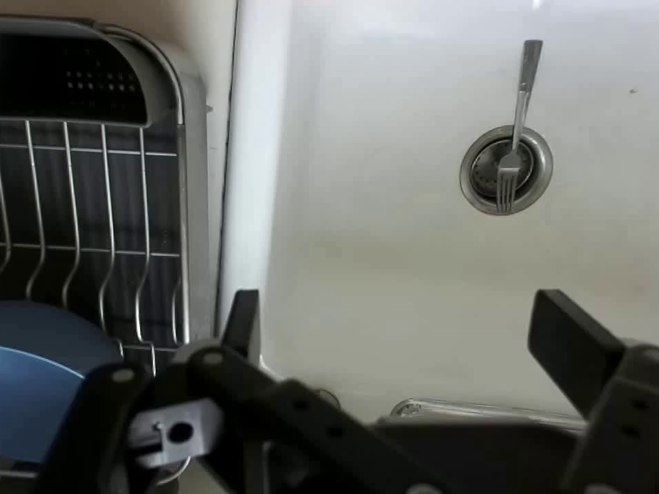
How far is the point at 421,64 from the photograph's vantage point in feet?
1.910

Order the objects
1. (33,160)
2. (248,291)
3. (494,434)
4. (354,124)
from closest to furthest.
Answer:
(494,434), (248,291), (33,160), (354,124)

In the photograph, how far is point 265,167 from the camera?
43.5 cm

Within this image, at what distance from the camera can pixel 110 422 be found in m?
0.091

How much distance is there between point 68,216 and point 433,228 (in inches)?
16.58

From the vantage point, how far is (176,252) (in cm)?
42.9

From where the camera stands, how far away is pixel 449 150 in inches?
24.32

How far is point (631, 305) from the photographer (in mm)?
667

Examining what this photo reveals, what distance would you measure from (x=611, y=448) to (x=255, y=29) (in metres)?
0.399

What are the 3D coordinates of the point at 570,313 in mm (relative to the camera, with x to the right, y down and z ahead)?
(66, 18, 143)

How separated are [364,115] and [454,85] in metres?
0.107

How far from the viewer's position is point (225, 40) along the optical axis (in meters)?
0.411

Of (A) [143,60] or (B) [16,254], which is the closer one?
(A) [143,60]

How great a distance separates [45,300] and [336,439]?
0.439 m

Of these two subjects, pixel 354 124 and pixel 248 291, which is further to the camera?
pixel 354 124

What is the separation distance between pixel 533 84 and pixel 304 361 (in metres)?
0.447

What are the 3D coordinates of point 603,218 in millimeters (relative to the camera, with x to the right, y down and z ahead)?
(334, -35, 638)

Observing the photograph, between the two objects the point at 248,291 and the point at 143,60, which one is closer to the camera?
the point at 248,291

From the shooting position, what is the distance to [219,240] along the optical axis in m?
0.455

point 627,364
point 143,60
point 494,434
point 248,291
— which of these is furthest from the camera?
point 143,60

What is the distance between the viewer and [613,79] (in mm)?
588

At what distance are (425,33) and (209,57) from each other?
271 mm

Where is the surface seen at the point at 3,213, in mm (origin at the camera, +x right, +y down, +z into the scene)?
(-278, -28, 416)
